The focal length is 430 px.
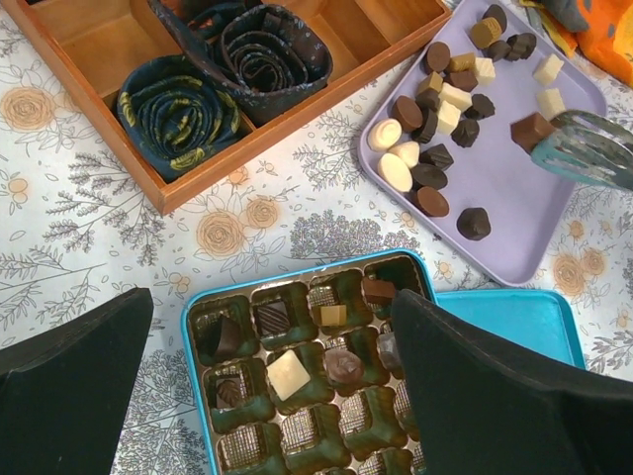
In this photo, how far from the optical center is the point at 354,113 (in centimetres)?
42.3

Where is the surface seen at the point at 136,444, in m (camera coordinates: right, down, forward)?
(-0.126, 0.146, 0.285)

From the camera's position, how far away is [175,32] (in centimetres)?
26.9

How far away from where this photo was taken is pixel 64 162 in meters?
0.314

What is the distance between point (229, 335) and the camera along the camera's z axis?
11.26 inches

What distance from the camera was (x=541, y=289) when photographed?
0.436m

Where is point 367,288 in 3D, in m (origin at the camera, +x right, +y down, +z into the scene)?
(0.037, 0.038, 0.323)

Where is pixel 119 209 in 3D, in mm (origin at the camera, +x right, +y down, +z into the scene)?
(-155, -22, 321)

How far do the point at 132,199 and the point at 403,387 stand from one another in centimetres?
25.8

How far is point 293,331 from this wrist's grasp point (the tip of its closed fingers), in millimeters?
173

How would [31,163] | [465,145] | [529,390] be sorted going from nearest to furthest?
[529,390], [31,163], [465,145]

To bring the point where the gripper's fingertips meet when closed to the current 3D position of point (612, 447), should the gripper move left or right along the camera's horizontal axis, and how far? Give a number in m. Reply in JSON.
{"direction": "right", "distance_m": 0.054}

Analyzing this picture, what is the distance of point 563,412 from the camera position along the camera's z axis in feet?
0.210

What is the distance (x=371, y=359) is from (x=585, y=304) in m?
0.275

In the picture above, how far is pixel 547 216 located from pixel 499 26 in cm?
21.5

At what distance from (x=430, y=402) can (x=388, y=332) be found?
0.217 m

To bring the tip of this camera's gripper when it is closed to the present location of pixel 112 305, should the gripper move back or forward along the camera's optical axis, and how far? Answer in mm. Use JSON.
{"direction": "back", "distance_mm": 32}

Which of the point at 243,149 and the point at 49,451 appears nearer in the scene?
the point at 49,451

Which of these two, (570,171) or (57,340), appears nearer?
(57,340)

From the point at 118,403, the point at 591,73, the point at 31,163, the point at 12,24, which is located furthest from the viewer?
the point at 591,73

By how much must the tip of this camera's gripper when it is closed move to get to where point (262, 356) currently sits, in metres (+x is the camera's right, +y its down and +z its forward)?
(-0.021, 0.059, 0.133)

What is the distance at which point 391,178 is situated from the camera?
1.304ft

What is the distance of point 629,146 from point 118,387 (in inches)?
13.62

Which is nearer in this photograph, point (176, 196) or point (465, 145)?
point (176, 196)

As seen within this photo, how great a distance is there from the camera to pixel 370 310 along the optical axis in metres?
0.324

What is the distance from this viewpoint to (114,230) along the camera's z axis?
1.035 ft

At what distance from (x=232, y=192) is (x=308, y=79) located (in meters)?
0.113
